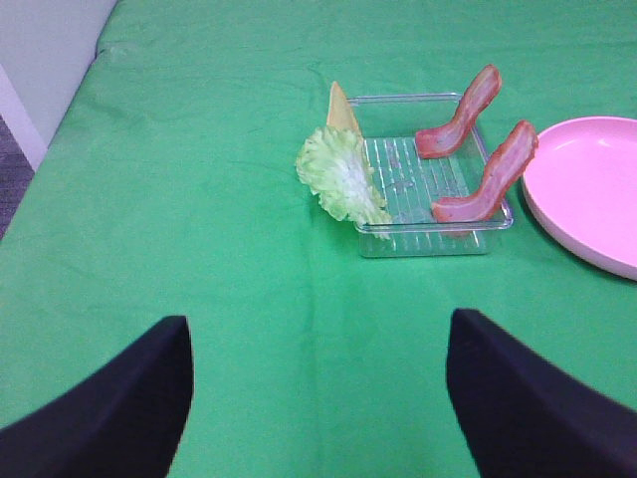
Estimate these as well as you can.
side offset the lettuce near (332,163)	right: 2.0 cm
